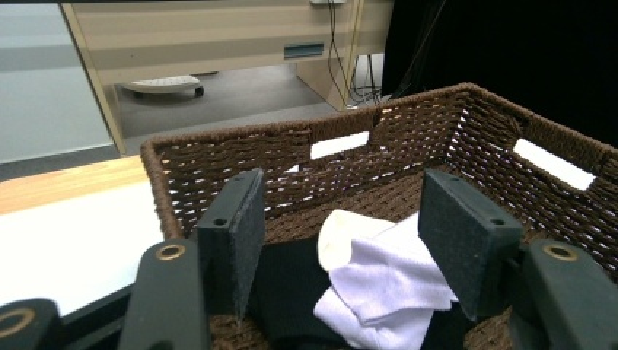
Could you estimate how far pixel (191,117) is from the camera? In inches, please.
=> Close to 67.6 inches.
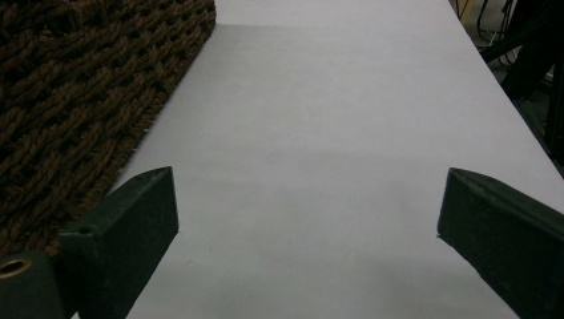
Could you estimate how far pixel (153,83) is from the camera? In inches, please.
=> Close to 9.1 inches.
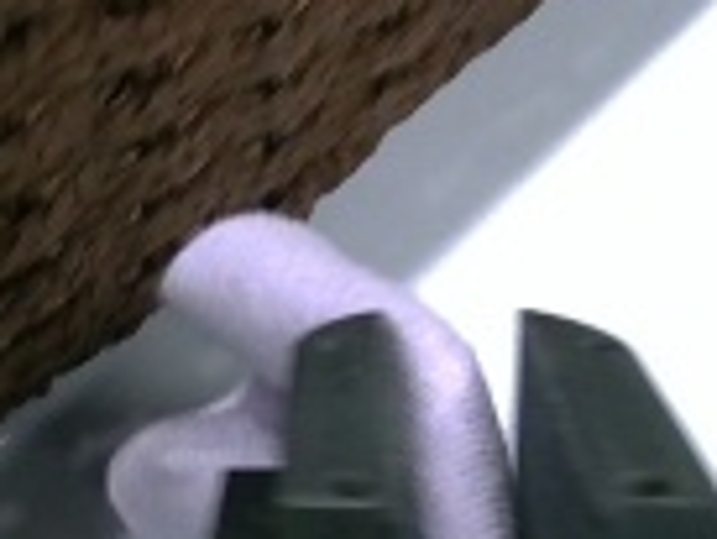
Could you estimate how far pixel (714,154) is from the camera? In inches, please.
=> Close to 8.6 inches.
